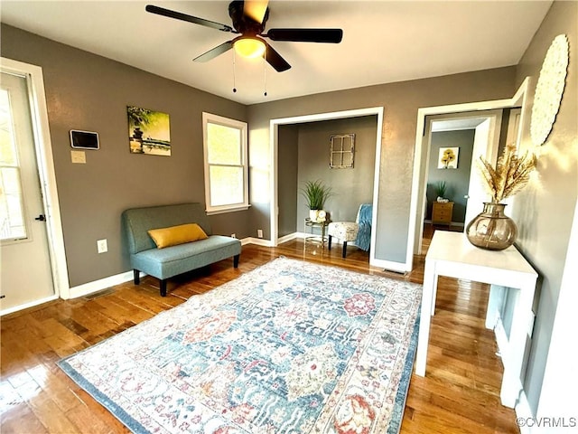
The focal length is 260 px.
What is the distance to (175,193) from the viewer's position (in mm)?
3475

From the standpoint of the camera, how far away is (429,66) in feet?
9.16

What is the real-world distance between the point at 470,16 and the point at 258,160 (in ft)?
10.7

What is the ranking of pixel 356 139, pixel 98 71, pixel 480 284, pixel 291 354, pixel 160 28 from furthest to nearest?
pixel 356 139 → pixel 480 284 → pixel 98 71 → pixel 160 28 → pixel 291 354

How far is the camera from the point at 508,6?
1806mm

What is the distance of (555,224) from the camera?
124 centimetres

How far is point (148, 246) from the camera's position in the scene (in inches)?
115

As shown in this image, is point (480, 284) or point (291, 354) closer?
point (291, 354)

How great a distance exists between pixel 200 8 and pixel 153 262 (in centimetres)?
222

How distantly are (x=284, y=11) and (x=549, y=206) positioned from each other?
2.08m

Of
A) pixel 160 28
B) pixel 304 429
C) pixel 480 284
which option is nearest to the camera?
pixel 304 429

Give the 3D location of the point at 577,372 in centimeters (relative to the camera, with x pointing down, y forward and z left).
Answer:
(59, 98, -110)

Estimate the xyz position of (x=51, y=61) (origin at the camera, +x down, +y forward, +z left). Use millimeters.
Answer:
(-1383, 2301, 2126)

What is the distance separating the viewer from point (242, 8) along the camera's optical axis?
175cm

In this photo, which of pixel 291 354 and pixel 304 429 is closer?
pixel 304 429

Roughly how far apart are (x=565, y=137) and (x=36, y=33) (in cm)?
381

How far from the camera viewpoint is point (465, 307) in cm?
251

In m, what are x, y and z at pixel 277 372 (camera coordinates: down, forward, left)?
(0.98, 1.61, 0.07)

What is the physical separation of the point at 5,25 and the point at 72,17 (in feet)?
1.99

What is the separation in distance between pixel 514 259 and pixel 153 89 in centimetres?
379

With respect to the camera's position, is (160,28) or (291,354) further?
(160,28)

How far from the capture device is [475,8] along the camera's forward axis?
1.82m

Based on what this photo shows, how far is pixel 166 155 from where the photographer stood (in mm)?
3303
